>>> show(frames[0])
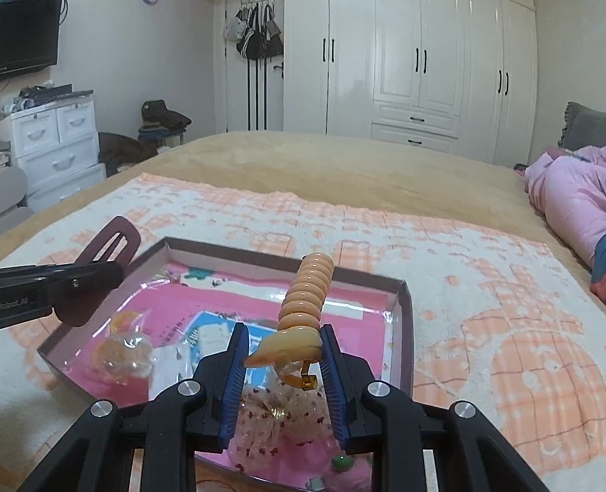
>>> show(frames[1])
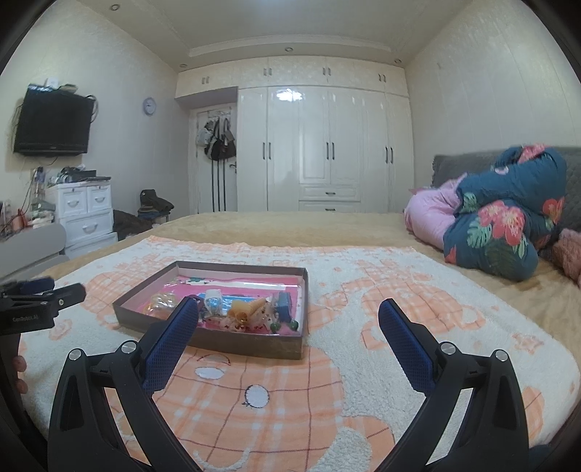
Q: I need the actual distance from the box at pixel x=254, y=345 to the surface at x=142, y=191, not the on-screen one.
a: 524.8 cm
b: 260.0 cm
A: b
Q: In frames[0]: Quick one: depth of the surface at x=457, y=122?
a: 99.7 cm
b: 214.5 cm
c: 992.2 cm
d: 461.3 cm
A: b
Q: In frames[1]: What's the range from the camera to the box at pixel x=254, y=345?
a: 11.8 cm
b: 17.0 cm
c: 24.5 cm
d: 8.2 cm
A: c
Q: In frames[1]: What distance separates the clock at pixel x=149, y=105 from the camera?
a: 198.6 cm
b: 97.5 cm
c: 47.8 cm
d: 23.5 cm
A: a
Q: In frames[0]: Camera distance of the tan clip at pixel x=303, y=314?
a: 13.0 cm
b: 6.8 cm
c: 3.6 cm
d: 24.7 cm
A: a
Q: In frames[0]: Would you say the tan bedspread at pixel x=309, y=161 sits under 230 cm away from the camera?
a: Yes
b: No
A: a
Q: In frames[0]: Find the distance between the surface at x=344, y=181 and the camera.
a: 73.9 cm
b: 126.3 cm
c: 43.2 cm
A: a
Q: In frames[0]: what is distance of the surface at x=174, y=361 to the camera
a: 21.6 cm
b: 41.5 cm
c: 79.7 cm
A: a
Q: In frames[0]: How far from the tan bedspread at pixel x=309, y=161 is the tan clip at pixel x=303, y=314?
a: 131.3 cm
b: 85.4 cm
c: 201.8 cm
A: b
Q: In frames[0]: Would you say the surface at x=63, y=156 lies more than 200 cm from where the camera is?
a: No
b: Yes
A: a
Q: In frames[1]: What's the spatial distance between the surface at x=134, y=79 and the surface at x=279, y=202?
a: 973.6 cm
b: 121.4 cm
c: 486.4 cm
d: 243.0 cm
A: d
